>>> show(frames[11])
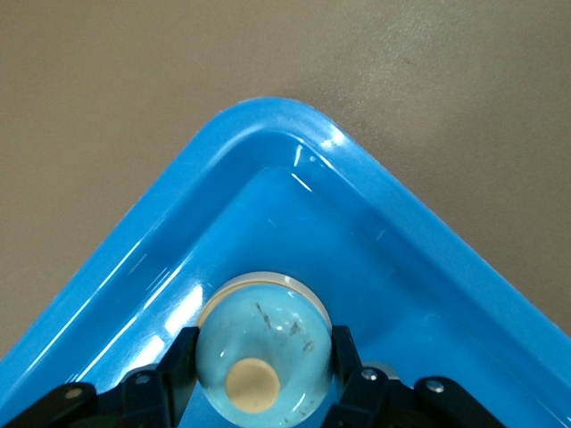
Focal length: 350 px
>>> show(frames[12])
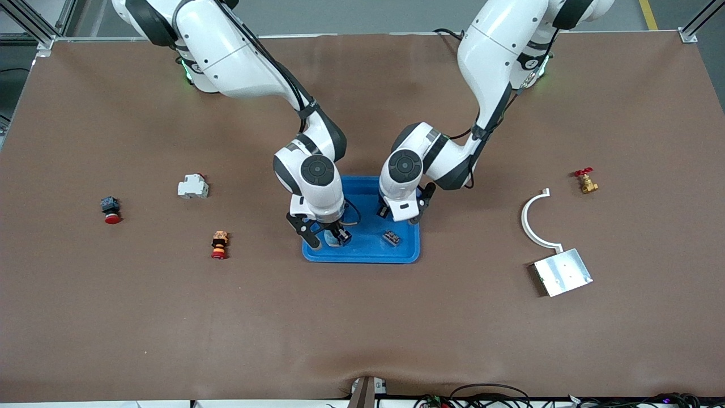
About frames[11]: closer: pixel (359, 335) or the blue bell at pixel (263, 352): the blue bell at pixel (263, 352)
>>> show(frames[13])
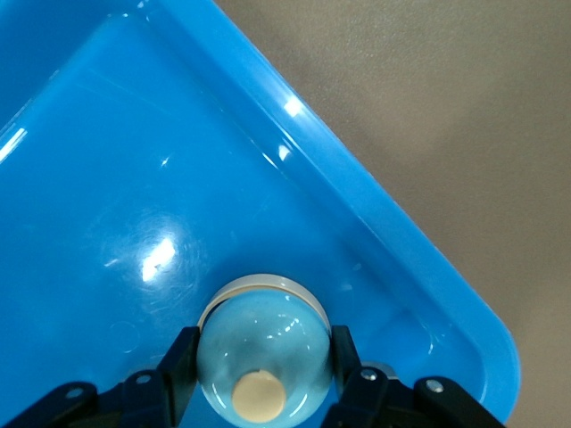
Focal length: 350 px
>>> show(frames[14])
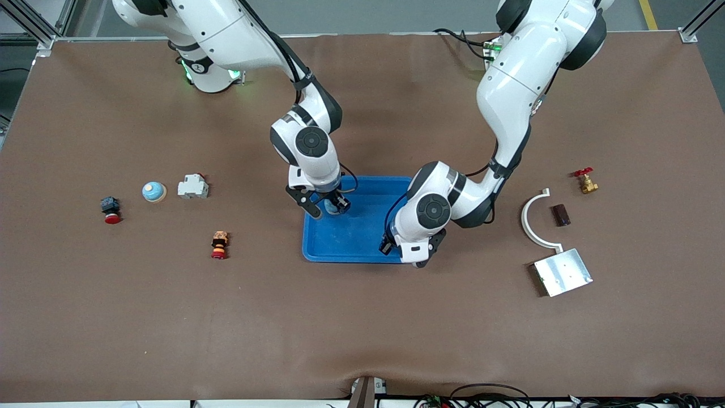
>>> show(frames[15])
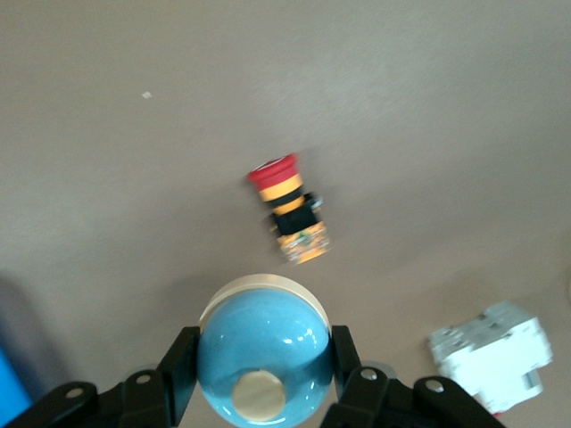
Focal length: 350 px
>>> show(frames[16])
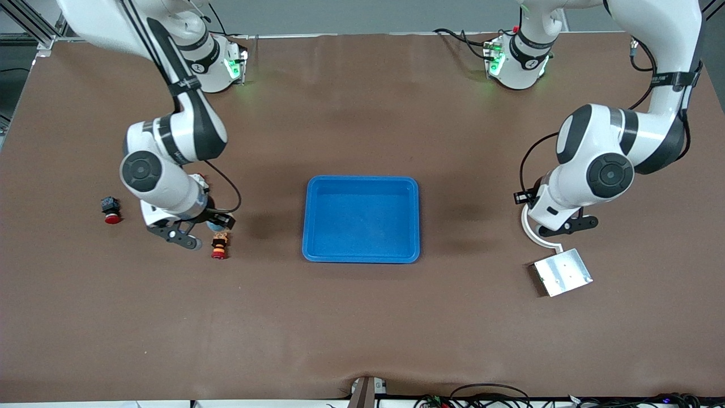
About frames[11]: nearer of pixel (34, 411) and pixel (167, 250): pixel (34, 411)
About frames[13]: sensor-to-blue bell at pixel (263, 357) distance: 128 millimeters
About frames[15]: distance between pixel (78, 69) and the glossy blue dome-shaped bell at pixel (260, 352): 250 millimeters
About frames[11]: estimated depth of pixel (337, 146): 135 millimeters
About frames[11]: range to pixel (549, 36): 156 millimeters
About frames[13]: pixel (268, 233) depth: 165 millimeters
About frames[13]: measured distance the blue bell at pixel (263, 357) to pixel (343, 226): 67 millimeters
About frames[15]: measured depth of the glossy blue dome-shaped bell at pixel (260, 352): 129 millimeters
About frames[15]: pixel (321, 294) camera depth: 294 millimeters
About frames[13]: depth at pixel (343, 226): 159 millimeters
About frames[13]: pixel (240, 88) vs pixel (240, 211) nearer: pixel (240, 88)
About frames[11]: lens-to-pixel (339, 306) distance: 167 millimeters
